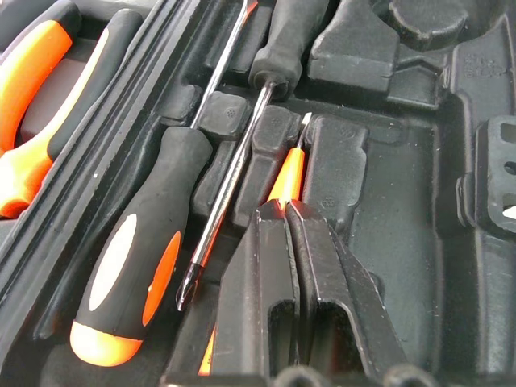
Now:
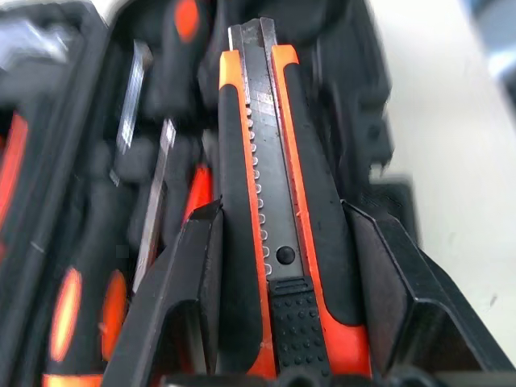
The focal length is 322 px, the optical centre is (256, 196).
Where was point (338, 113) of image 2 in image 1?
[465, 132]
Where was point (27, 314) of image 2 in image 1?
[67, 248]
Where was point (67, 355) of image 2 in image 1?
[104, 308]
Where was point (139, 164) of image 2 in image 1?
[227, 120]
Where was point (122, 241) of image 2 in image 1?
[189, 199]
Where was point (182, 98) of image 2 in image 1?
[289, 63]
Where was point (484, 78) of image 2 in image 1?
out of view
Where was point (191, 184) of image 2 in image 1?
[280, 159]
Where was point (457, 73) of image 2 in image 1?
out of view
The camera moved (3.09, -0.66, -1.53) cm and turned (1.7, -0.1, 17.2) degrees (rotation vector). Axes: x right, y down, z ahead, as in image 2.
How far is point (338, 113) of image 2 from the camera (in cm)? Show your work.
Same point in image 1: (465, 132)
Lens distortion: small
Without the rotation = (465, 132) rotated by (-1.7, 0.1, -17.2) degrees = (437, 83)
Shift in x = 437 - 338 = 99 px
Pixels from centre = 437 - 256 = 181 px
Depth = (focal length * move right - pixels from centre * move ahead) / shift = (322 * 3.09 - 181 * (-1.53)) / 99 = (994.98 - (-276.93)) / 99 = 1271.91 / 99 = 12.8 cm
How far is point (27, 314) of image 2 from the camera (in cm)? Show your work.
Same point in image 1: (67, 248)
Lens distortion: small
Without the rotation = (67, 248) rotated by (-1.7, 0.1, -17.2) degrees = (92, 312)
Shift in x = 92 - 27 = 65 px
Pixels from centre = 92 - 256 = -164 px
Depth = (focal length * move right - pixels from centre * move ahead) / shift = (322 * 3.09 - (-164) * (-1.53)) / 65 = (994.98 - 250.92) / 65 = 744.06 / 65 = 11.4 cm
